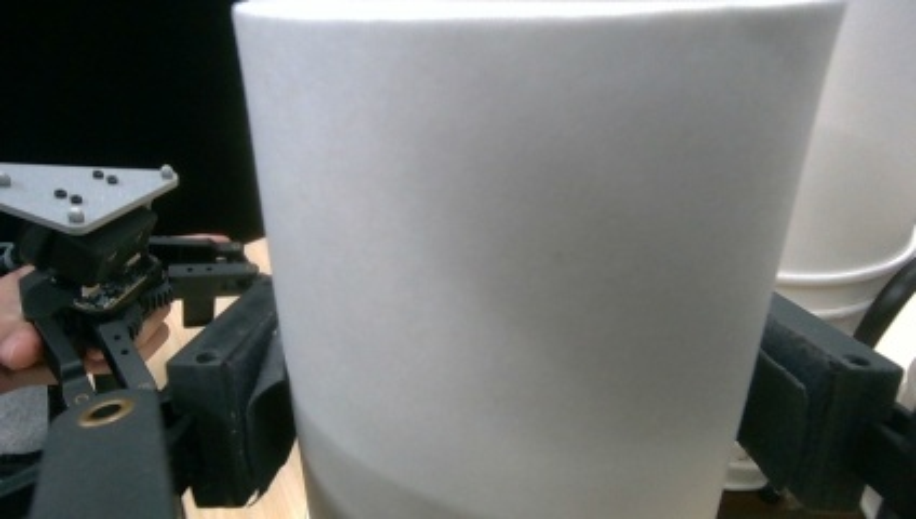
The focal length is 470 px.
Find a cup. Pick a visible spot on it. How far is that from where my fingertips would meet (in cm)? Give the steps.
Where the fingertips would meet: pixel (494, 295), depth ~ 11.2 cm
Cup: pixel (541, 163), depth ~ 4.2 cm
Ahead = object depth - fingertip depth = 4.2 - 11.2 = -7.0 cm
Right of the fingertips ~ -0.2 cm
Down from the fingertips ~ -1.7 cm
Total distance = sqrt(ahead**2 + right**2 + down**2) = sqrt((-7.0)**2 + (-0.2)**2 + (-1.7)**2) = 7.2 cm
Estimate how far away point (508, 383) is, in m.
0.051
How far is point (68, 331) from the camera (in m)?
0.215
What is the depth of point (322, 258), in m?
0.053
